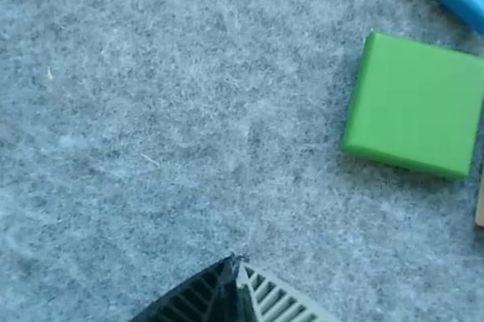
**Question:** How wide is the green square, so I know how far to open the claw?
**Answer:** 0.036m

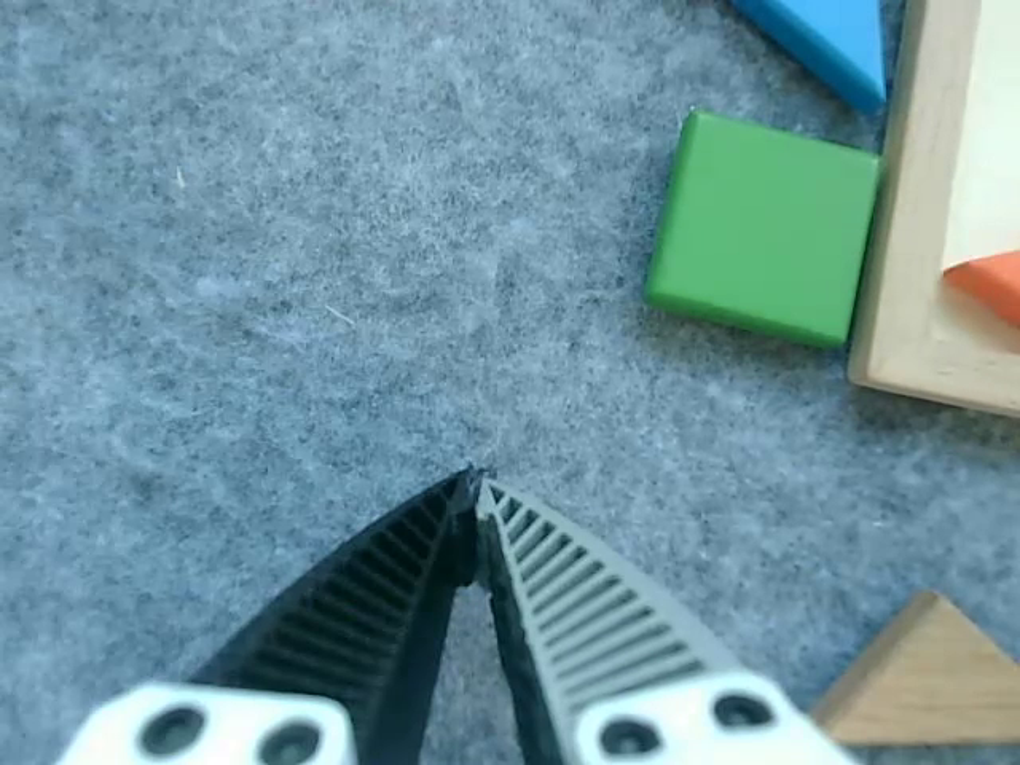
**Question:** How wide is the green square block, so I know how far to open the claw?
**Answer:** 0.036m

